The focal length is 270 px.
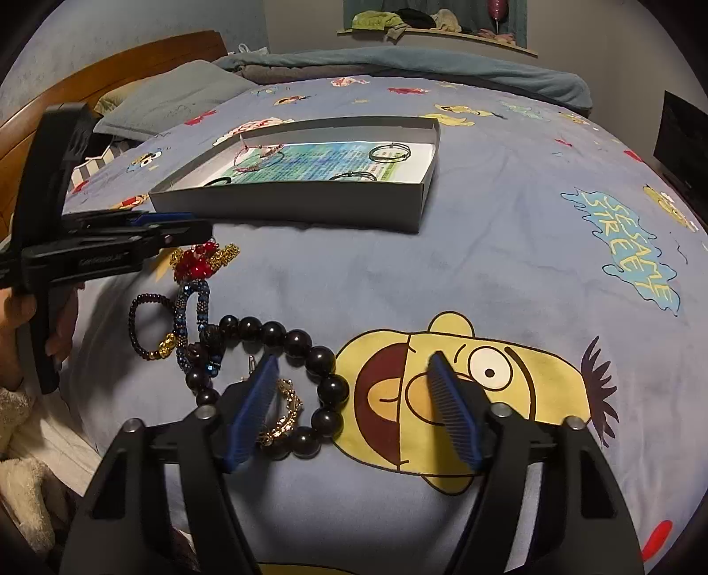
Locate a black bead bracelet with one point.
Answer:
[310,350]

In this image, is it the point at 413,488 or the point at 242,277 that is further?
the point at 242,277

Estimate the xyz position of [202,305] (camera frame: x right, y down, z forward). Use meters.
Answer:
(-0.097, 0.010, 0.160)

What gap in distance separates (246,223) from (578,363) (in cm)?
25.0

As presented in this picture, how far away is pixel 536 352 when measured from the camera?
0.369ft

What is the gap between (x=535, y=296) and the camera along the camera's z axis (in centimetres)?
13.0

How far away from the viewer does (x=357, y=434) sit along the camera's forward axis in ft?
0.363

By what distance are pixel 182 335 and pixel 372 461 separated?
142mm

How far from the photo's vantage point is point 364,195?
163mm

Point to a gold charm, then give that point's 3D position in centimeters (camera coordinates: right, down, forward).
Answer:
[169, 343], at (-12.4, 3.7, 15.4)

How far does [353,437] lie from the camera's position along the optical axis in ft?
0.362

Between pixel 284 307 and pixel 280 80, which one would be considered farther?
pixel 280 80

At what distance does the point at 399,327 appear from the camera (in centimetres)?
13.6

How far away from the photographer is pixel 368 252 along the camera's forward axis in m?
0.165

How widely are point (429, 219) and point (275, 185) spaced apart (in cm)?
11.0

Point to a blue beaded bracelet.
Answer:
(193, 319)

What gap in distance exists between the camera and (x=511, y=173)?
0.232 metres

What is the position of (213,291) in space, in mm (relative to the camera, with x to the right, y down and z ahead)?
(-92, 1, 167)

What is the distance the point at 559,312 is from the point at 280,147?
0.373 m

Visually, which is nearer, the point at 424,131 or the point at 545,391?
the point at 545,391
